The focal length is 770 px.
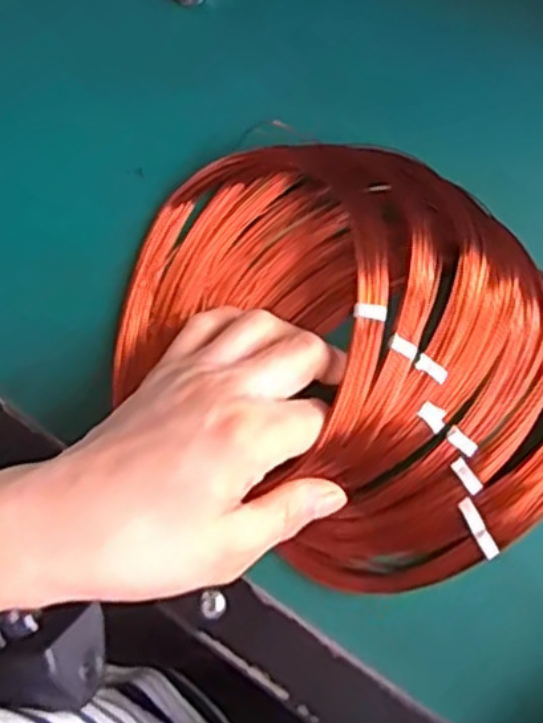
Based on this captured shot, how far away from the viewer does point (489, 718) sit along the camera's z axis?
0.345 meters

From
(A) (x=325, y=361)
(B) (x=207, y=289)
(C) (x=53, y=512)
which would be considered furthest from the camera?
(B) (x=207, y=289)

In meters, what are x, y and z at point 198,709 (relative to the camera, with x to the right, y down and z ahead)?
(-0.038, 0.173, 0.461)

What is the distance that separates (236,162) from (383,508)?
0.165 metres

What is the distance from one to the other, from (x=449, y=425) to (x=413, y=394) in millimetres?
20

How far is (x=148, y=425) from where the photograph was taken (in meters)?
0.294

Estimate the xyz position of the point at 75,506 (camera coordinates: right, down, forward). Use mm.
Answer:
(-66, 45, 281)

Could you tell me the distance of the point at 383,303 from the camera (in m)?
0.311

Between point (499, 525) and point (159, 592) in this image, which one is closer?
point (159, 592)

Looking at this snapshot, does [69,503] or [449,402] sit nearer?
[69,503]

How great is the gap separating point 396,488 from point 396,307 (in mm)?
72

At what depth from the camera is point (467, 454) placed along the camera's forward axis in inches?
12.81

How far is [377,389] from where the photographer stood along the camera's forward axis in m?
0.313

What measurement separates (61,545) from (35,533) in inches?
0.40

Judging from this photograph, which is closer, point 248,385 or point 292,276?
point 248,385

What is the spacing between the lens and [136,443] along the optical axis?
290mm

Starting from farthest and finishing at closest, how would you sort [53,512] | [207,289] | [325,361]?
1. [207,289]
2. [325,361]
3. [53,512]

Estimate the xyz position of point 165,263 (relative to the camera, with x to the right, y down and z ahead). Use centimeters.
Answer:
(-4.9, -4.7, 35.8)

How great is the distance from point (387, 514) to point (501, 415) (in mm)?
60

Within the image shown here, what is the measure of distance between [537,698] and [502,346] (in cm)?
13.5

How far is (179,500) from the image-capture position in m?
0.278

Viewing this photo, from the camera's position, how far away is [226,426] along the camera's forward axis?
0.283 meters

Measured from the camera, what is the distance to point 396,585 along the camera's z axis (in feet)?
1.117
